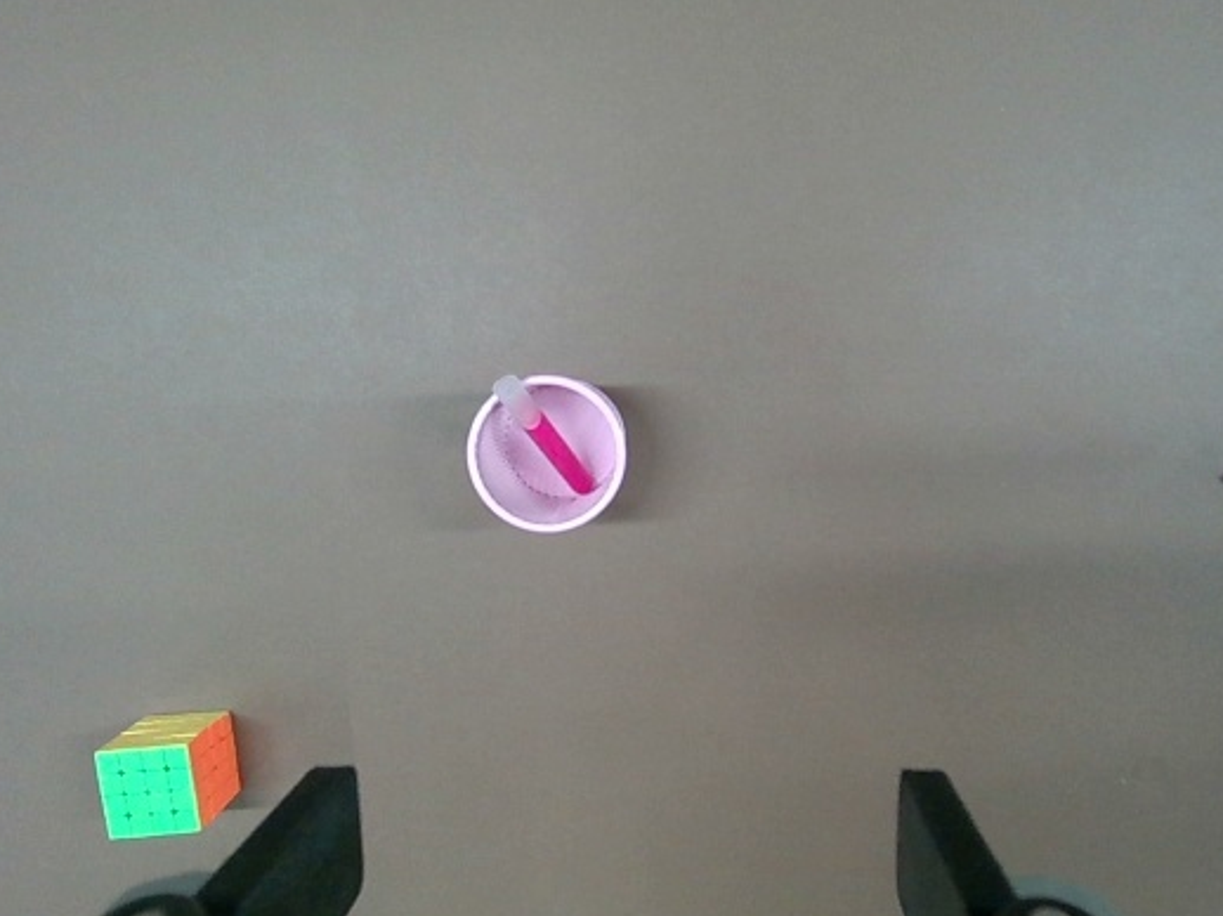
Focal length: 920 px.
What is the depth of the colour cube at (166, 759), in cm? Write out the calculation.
Actual size ≈ 7.9 cm
Endpoints: (160, 717), (177, 834)
Size in the image = sqrt((177 - 160)^2 + (834 - 717)^2) = 118 px
Depth = focal length * actual size / size in the image = 920 * 7.9 / 118 = 61.6 cm
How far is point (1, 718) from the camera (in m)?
0.63
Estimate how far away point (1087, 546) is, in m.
0.64
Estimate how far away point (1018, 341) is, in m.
0.62
